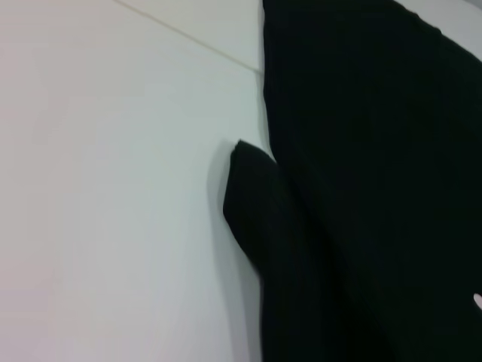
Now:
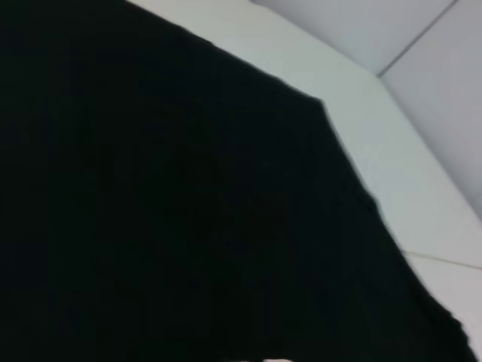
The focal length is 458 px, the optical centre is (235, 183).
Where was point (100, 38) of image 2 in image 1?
[359, 11]
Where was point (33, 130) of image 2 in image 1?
[330, 78]
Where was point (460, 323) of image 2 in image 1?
out of view
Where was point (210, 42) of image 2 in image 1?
[438, 27]
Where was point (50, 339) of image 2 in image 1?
[370, 236]
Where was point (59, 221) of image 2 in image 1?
[359, 151]
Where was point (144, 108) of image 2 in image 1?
[398, 75]
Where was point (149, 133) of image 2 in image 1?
[405, 96]
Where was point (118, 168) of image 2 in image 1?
[389, 120]
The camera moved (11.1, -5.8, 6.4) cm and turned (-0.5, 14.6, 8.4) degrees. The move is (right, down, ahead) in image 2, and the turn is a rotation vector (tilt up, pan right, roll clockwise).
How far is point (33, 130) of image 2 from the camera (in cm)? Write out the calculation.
In image 1: (330, 78)
Lens distortion: small
Corrected for the turn = (330, 78) rotated by (0.5, -14.6, -8.4) degrees = (196, 71)
Shift in x = 196 - 33 = 163 px
Pixels from centre = 196 - 235 = -39 px
Depth = (focal length * move right - pixels from centre * move ahead) / shift = (458 * 11.1 - (-39) * 6.4) / 163 = (5083.8 - (-249.6)) / 163 = 5333.4 / 163 = 32.7 cm
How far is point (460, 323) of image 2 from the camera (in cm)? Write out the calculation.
In image 1: out of view, so can't triangulate
Estimated depth ≈ 52.2 cm
